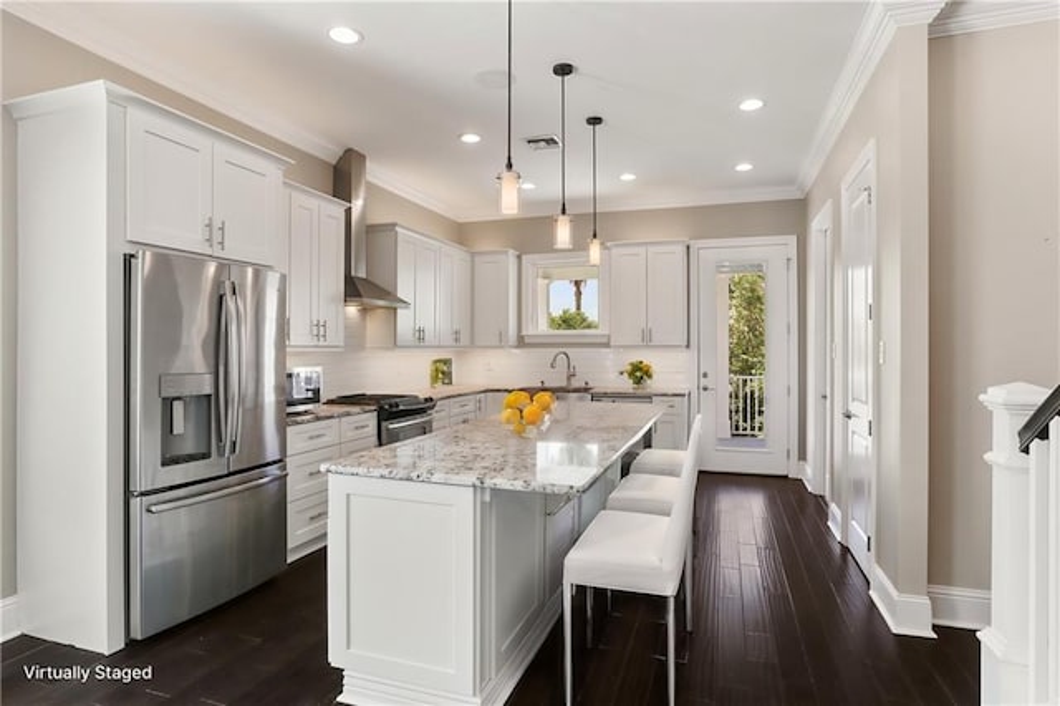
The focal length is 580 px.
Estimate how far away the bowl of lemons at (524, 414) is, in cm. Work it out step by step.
Endpoints: (501, 412), (552, 412)
Real size ≈ 26.9 cm
Apparent size = 552 - 501 = 51 px
Depth = focal length * real size / apparent size = 580 * 26.9 / 51 = 305.9 cm
